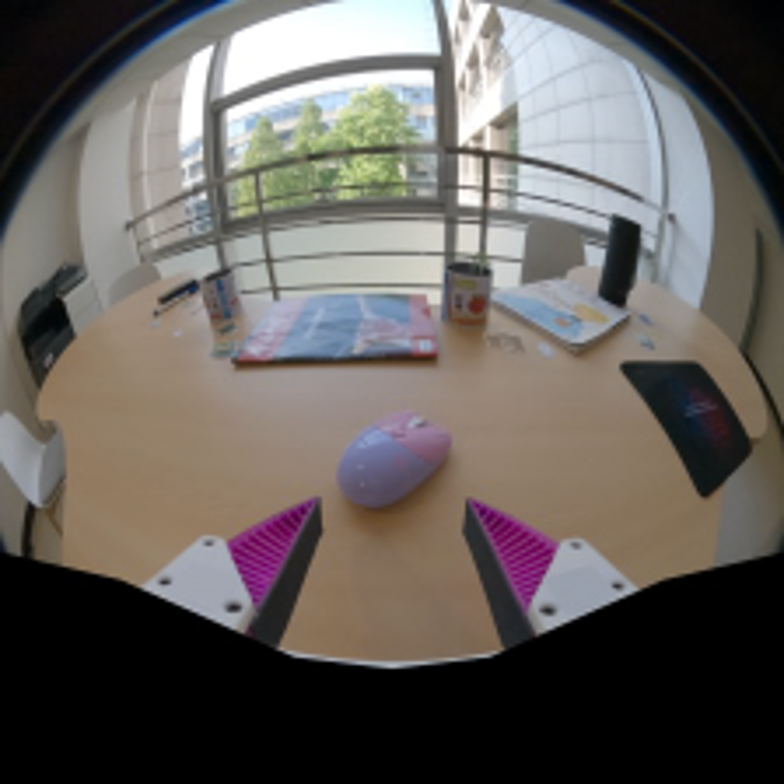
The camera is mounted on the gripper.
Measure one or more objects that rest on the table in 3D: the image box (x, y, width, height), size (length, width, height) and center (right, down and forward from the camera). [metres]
- purple computer mouse: [336, 410, 116, 98], [0.089, 0.056, 0.036], [0.001, 0.055, 0.237] m

